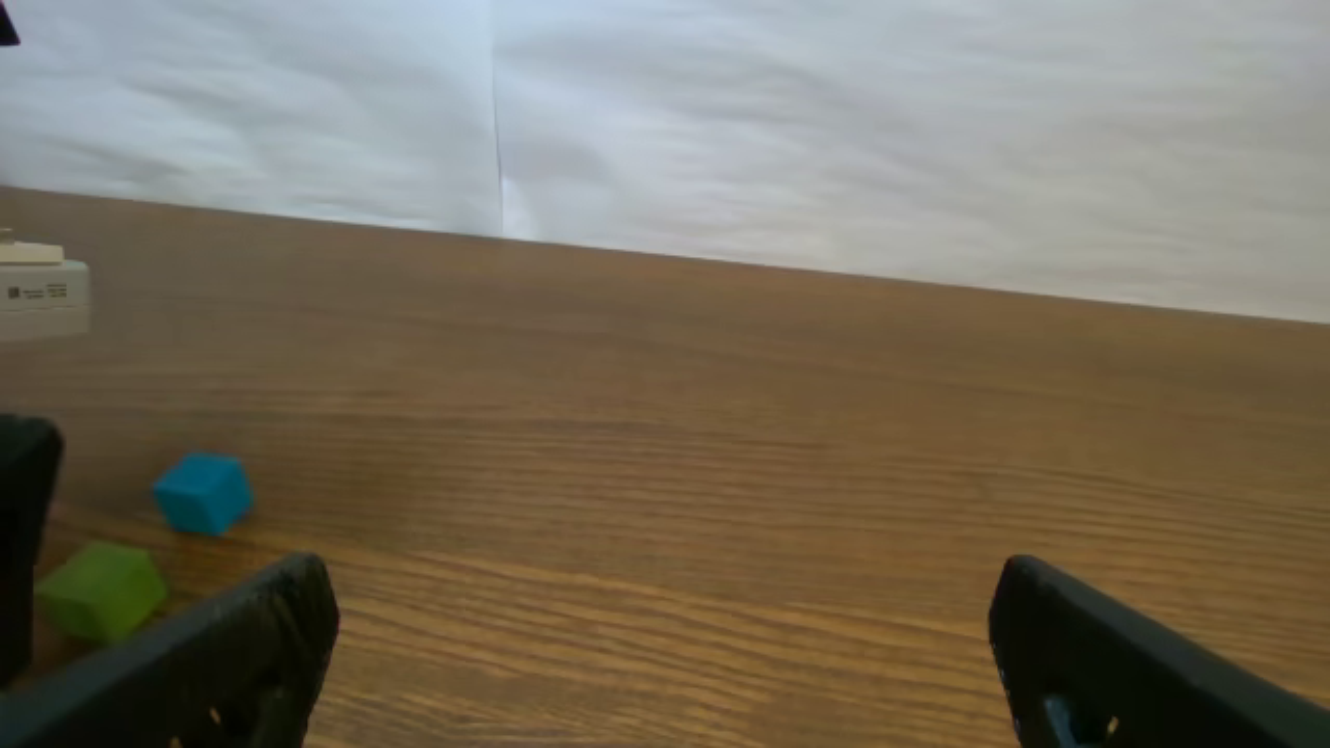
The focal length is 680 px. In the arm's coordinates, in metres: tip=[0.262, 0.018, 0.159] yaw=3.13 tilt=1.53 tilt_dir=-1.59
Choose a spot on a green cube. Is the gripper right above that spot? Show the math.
Green cube: pixel (98, 589)
Going straight down, the gripper lands: below the picture
Offset right in the picture ≈ -0.211 m
Offset up in the picture ≈ 0.110 m
Picture right, in the arm's axes = (cos(yaw), sin(yaw)) = (cos(3.13), sin(3.13)) = (-1.000, 0.012)
Picture up, in the arm's axes = (-sin(yaw), cos(yaw)) = (-0.012, -1.000)
Move = offset right · picture right + offset up · picture up = -0.211 · (-1.000, 0.012) + 0.110 · (-0.012, -1.000) = (0.210, -0.113) m
Target = tip + move = (0.262, 0.018) + (0.210, -0.113) = (0.472, -0.095) m
Length of the move = √(0.210² + (-0.113)²) = 0.238 m
Lined up (within 0.02 m)? 0.238 ≥ 0.02, so no
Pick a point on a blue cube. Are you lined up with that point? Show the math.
Blue cube: pixel (202, 493)
Going straight down, the gripper lands: below the picture
Offset right in the picture ≈ -0.208 m
Offset up in the picture ≈ 0.170 m
Picture right, in the arm's axes = (cos(yaw), sin(yaw)) = (cos(3.13), sin(3.13)) = (-1.000, 0.012)
Picture up, in the arm's axes = (-sin(yaw), cos(yaw)) = (-0.012, -1.000)
Move = offset right · picture right + offset up · picture up = -0.208 · (-1.000, 0.012) + 0.170 · (-0.012, -1.000) = (0.206, -0.172) m
Target = tip + move = (0.262, 0.018) + (0.206, -0.172) = (0.468, -0.154) m
Length of the move = √(0.206² + (-0.172)²) = 0.268 m
Lined up (within 0.02 m)? 0.268 ≥ 0.02, so no
